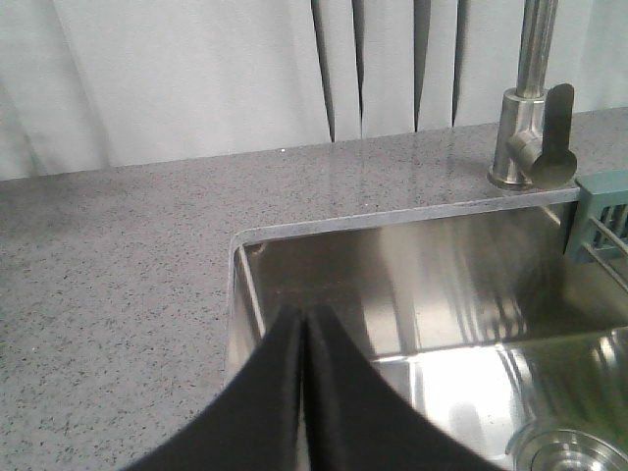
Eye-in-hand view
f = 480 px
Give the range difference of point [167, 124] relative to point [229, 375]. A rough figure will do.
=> About 27 centimeters.
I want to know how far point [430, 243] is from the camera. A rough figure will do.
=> About 49 centimeters.
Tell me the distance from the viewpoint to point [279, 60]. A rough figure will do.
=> About 58 centimeters.
